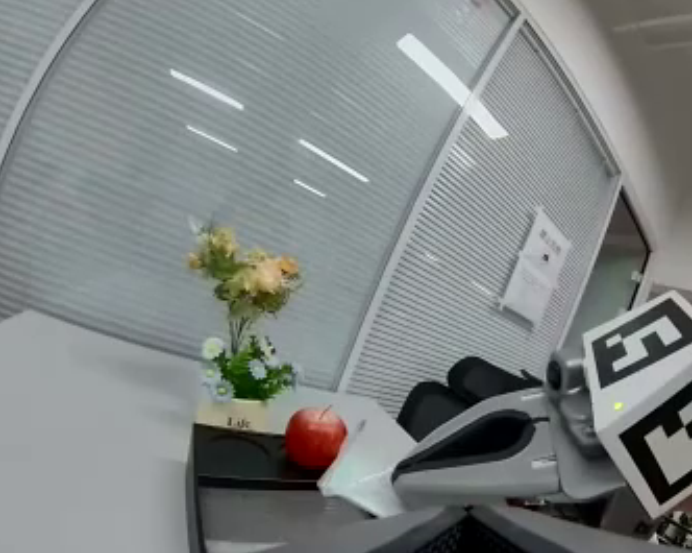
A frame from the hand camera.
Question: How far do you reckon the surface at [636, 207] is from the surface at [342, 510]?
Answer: 93.4 inches

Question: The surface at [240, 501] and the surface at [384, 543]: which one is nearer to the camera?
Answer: The surface at [384, 543]

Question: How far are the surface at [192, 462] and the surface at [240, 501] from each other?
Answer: 2.8 inches

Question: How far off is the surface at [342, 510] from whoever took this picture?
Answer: 12.6 inches

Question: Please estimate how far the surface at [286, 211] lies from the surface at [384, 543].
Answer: 35.8 inches

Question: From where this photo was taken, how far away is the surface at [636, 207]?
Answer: 59.9 inches

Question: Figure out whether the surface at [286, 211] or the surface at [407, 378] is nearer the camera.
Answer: The surface at [286, 211]

